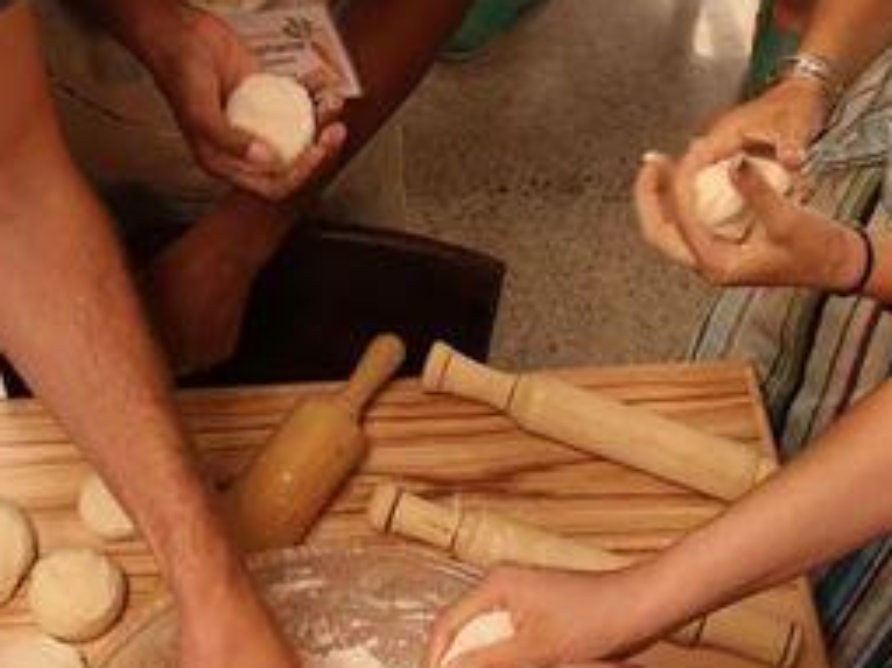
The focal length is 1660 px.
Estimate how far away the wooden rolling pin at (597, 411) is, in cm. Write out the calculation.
Opposite edges: (426, 363), (759, 482)
Real span ≈ 29.2 cm
Span in pixels = √((759 - 426)² + (482 - 363)²) = 354 px
Distance = focal length × real span / span in pixels = 1660 × 29.2 / 354 = 136.9 cm
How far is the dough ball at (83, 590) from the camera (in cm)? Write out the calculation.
Opposite edges: (25, 595), (127, 595)
Real span ≈ 7.7 cm
Span in pixels = 127 - 25 = 102 px
Distance = focal length × real span / span in pixels = 1660 × 7.7 / 102 = 125.3 cm
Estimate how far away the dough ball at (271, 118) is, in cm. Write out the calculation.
Opposite edges: (235, 86), (314, 141)
Real span ≈ 8.5 cm
Span in pixels = √((314 - 235)² + (141 - 86)²) = 96 px
Distance = focal length × real span / span in pixels = 1660 × 8.5 / 96 = 147.0 cm
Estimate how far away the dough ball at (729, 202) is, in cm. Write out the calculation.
Opposite edges: (692, 185), (791, 185)
Real span ≈ 8.4 cm
Span in pixels = 791 - 692 = 99 px
Distance = focal length × real span / span in pixels = 1660 × 8.4 / 99 = 140.8 cm
